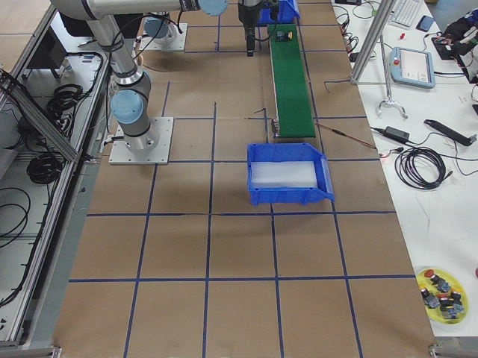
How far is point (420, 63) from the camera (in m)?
1.549
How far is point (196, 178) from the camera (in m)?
1.143
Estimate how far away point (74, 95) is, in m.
2.258
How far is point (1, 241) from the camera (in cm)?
168.2
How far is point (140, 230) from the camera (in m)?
1.033
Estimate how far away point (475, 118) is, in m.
1.382
